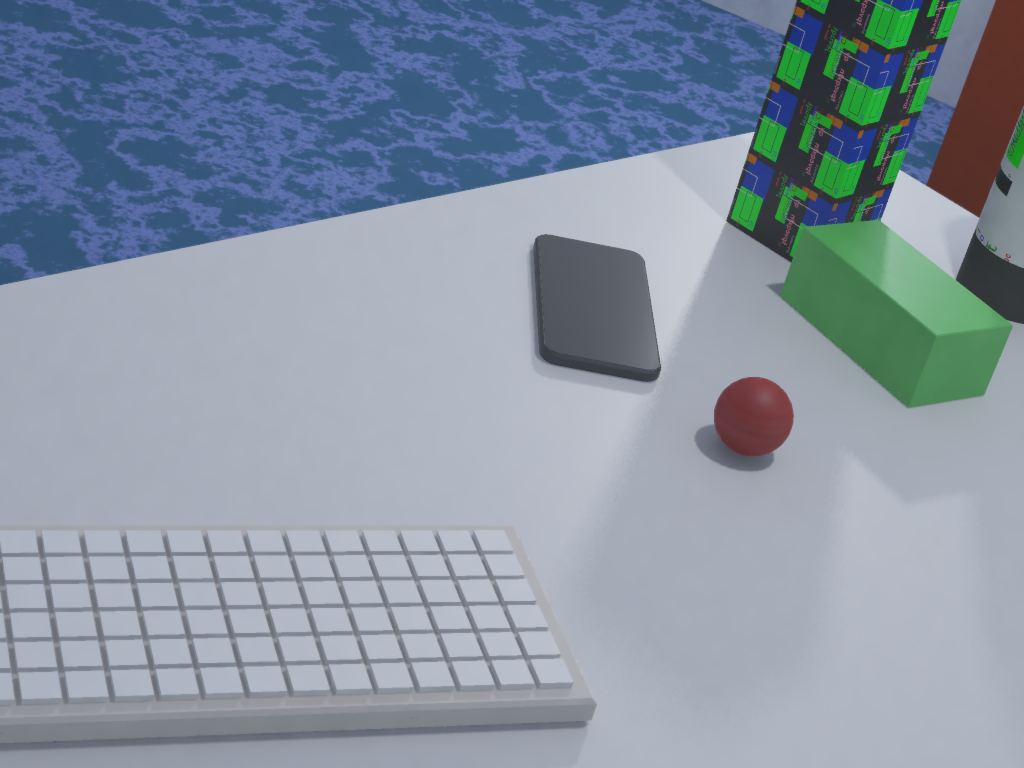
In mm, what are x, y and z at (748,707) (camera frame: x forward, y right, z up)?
(940, 112, -153)

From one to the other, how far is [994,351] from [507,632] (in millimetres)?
453

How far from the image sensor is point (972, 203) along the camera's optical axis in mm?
3145

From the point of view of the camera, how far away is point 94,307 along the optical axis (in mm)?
1105

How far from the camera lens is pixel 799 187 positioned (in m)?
1.330

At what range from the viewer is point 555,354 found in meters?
1.161

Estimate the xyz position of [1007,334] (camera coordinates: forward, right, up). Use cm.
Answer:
(122.8, 30.5, 3.1)

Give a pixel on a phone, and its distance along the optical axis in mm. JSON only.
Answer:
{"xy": [594, 308], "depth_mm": 1216}

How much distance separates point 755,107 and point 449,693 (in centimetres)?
262.4

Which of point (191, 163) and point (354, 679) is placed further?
point (191, 163)

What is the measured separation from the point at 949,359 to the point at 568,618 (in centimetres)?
36.5

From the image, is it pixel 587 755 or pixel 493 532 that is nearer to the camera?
pixel 587 755

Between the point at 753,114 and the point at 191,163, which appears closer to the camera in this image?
the point at 191,163

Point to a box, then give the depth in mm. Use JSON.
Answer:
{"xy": [895, 312], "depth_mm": 1217}

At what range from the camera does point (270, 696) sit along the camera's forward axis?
851 mm

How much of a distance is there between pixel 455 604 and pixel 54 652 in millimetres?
190

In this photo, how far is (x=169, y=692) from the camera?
0.834 metres

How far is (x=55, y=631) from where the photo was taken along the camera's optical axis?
854 millimetres

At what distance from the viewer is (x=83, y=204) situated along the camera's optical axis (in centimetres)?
259.1
